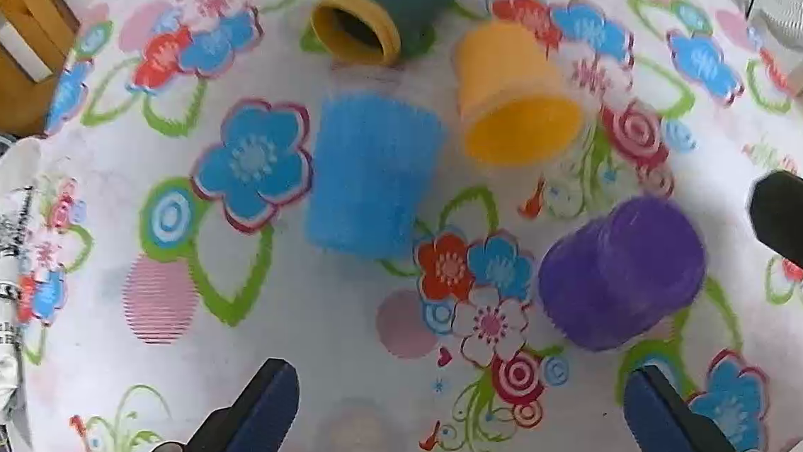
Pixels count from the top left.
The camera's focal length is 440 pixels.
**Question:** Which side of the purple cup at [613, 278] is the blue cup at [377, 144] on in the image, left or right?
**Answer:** Left

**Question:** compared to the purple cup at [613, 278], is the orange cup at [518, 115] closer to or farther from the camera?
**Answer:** Farther

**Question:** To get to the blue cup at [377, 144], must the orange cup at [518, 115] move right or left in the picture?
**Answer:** Left

